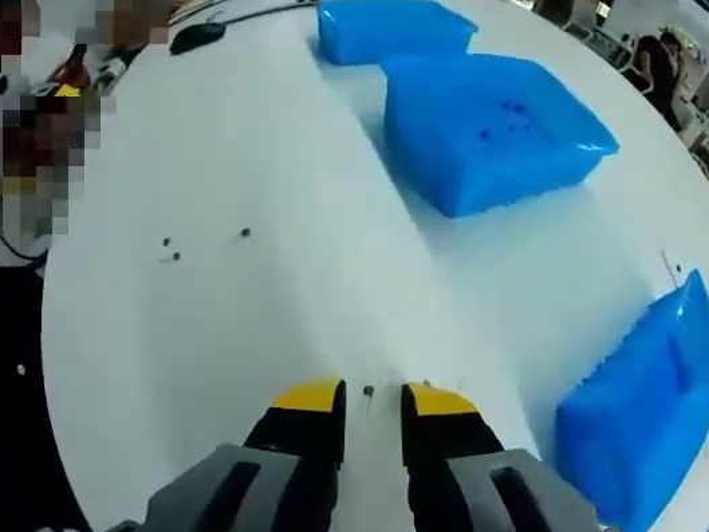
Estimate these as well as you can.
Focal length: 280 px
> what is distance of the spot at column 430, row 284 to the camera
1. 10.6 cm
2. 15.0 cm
2
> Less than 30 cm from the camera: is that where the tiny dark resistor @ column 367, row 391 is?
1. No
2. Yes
2
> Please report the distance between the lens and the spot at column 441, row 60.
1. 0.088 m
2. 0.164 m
2
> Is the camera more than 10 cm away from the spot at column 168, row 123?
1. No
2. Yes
2
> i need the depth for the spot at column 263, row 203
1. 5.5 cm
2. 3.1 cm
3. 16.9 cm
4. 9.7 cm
3
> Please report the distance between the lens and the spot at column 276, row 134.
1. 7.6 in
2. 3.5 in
1
